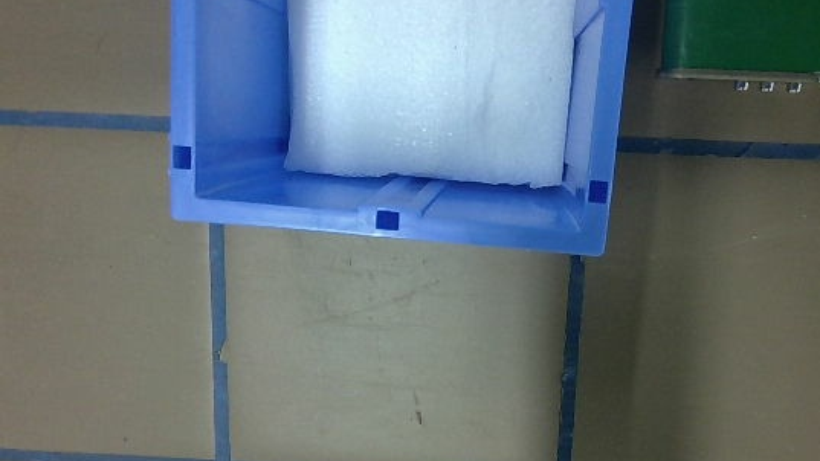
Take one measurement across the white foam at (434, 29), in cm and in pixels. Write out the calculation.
True size ≈ 16.2 cm
Edges: (289, 21), (571, 37)
Size in the image = √((571 − 289)² + (37 − 21)²) = 282 px
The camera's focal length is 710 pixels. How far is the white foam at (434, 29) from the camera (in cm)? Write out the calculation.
Depth = focal length × true size / size in the image = 710 × 16.2 / 282 = 40.8 cm
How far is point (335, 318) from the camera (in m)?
0.475
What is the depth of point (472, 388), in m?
0.483
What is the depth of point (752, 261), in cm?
46.5
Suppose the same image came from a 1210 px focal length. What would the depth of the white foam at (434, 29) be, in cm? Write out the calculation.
Depth = focal length × true size / size in the image = 1210 × 16.2 / 282 = 69.5 cm
